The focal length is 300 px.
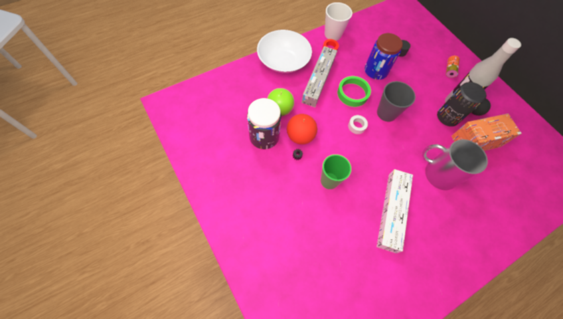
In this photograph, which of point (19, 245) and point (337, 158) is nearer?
point (337, 158)

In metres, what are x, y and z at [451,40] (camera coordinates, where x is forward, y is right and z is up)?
(0.993, 0.568, 0.395)

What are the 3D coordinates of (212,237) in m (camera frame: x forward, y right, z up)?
(0.688, -0.159, -0.181)

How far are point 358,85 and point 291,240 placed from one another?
1.648 ft

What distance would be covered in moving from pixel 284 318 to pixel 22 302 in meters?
1.350

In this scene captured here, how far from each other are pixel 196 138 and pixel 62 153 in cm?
124.0

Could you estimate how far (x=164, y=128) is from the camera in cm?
80.1

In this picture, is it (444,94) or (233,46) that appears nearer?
(444,94)

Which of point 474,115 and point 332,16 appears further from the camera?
point 332,16

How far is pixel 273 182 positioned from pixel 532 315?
4.904 ft

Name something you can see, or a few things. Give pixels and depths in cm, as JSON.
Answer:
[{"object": "mug", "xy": [447, 169], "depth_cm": 69.8}, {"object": "jar", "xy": [263, 123], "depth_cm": 67.9}, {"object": "cup", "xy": [398, 98], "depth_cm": 83.2}]

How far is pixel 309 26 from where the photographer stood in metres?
2.082

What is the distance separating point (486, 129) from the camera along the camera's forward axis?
2.492ft

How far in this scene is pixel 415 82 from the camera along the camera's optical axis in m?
0.911

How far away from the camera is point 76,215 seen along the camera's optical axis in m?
1.463

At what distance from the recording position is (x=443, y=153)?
70.8 cm

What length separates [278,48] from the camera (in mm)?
932

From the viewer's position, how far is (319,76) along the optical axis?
851mm
